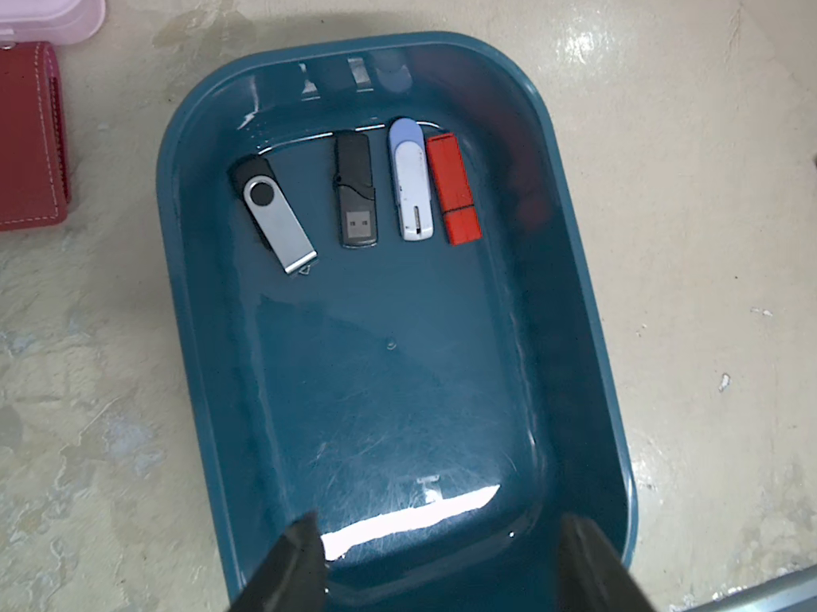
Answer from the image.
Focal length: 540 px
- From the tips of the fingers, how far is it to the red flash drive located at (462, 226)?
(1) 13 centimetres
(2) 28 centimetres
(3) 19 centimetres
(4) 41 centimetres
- 3
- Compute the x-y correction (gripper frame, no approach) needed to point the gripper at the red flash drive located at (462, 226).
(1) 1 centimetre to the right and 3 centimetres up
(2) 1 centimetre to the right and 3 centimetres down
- 2
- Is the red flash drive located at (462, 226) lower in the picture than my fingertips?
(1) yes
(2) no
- 2
